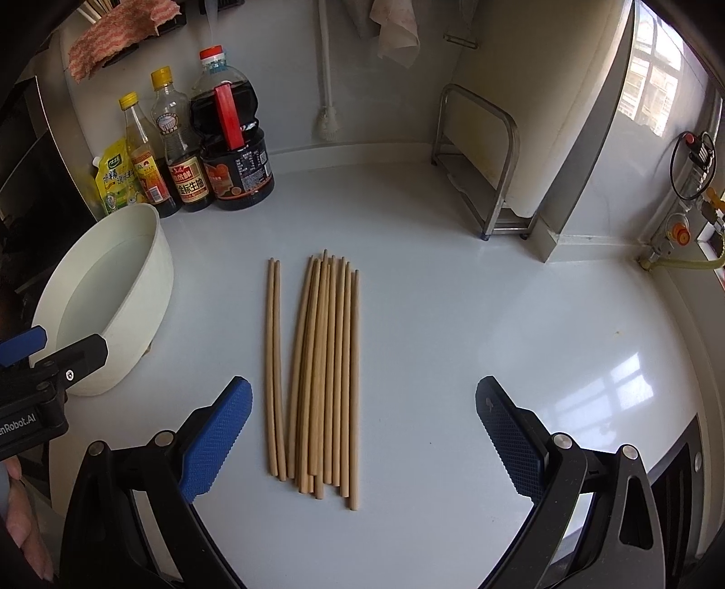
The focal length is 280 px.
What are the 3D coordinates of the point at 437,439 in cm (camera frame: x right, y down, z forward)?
(6.1, 10.8, 20.8)

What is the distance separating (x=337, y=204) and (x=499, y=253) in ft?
0.756

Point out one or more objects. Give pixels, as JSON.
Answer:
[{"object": "metal rack", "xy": [480, 177]}]

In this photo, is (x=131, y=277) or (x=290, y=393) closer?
(x=290, y=393)

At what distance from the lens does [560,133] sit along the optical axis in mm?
174

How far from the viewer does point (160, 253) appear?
245 millimetres

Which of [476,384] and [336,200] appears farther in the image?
[336,200]

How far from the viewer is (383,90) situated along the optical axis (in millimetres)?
338

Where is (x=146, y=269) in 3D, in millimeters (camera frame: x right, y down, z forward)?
(-217, -39, 214)

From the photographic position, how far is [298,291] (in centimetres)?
29.1

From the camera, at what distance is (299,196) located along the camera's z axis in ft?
1.274

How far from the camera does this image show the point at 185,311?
0.278 m

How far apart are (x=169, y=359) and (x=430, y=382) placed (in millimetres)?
268

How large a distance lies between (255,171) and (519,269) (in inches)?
14.93

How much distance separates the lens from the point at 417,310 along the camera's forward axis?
27.7cm

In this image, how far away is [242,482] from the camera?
18.5 cm

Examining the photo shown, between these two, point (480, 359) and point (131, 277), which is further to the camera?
point (131, 277)

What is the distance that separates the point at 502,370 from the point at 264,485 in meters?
0.237
